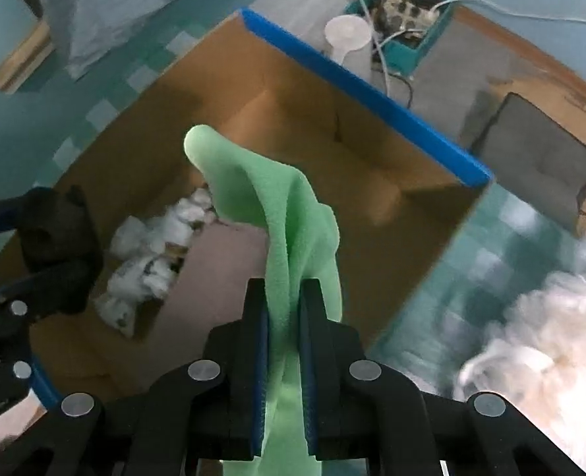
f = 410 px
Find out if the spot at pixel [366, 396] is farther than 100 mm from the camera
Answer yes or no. no
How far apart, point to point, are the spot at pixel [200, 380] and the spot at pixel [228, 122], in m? 0.313 m
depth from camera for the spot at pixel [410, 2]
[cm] 107.3 cm
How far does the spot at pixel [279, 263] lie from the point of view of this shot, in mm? 109 mm
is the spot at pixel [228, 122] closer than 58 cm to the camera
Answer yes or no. yes
